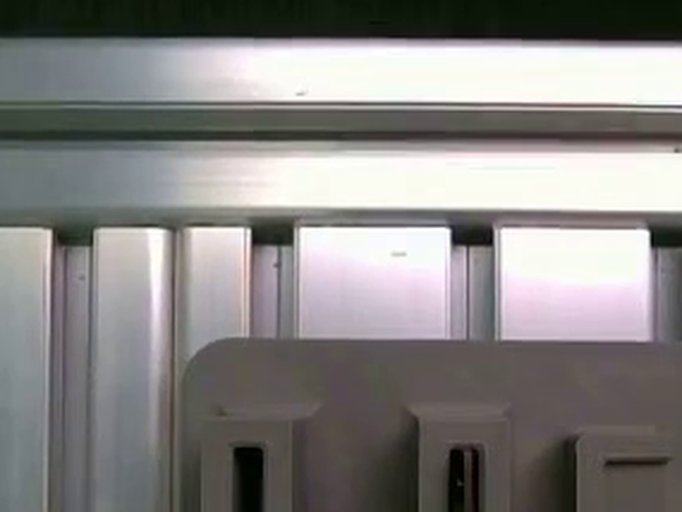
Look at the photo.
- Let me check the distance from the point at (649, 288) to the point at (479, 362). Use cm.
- 3.8 cm.
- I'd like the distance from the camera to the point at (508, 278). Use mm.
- 187 mm.
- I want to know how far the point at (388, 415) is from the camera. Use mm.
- 178 mm.
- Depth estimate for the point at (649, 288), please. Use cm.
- 18.5 cm.
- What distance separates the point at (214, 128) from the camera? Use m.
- 0.195 m.
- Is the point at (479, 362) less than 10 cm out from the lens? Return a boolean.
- False
